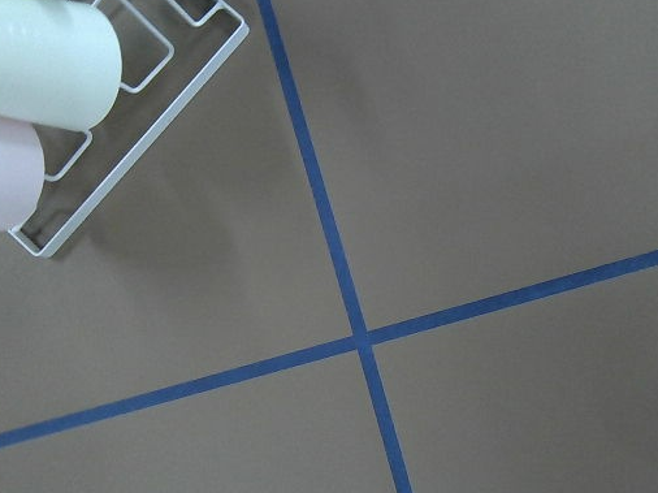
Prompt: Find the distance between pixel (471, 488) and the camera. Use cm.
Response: Looks like 38.9 centimetres.

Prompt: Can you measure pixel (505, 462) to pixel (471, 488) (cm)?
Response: Roughly 2.8 centimetres in a straight line.

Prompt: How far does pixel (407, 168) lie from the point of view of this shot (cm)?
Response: I'd say 41.6 centimetres.

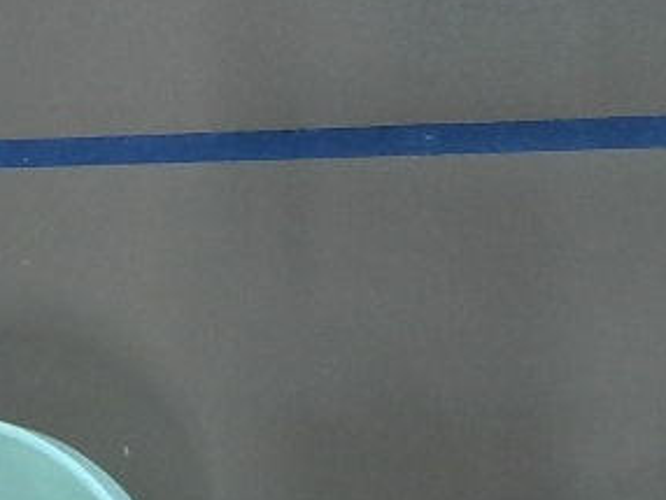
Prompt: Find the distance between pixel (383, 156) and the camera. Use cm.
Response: Looks like 34.7 centimetres.

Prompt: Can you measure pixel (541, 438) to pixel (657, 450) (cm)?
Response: Roughly 3.4 centimetres in a straight line.

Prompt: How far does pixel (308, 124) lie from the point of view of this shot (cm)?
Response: I'd say 35.2 centimetres.

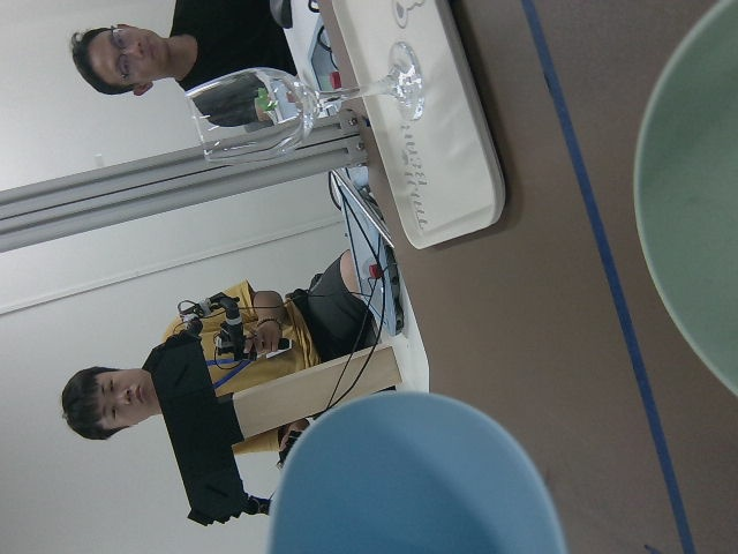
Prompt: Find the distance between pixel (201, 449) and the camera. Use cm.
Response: Looks like 119.2 centimetres.

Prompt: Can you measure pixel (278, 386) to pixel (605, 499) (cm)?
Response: Roughly 94.6 centimetres in a straight line.

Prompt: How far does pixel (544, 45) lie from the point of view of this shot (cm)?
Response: I'd say 30.8 centimetres.

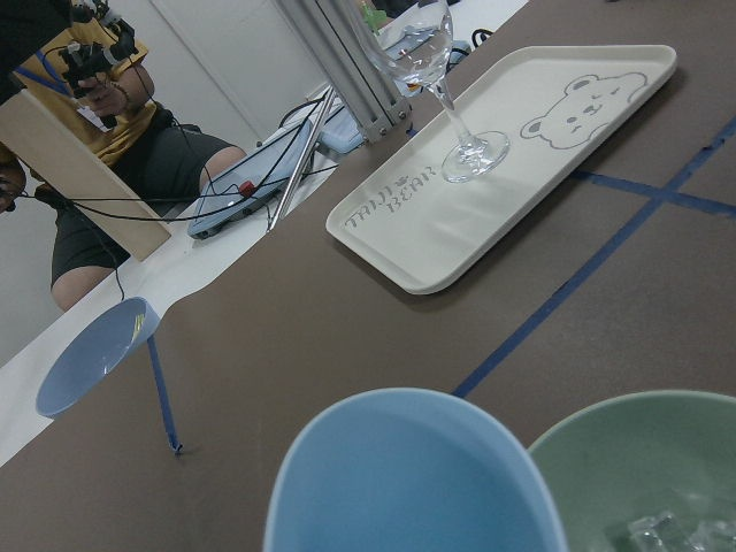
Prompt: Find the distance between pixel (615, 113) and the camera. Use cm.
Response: Looks like 44.6 centimetres.

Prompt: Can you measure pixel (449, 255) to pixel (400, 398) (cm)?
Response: Roughly 26.7 centimetres in a straight line.

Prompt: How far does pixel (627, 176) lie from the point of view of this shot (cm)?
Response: I'd say 39.2 centimetres.

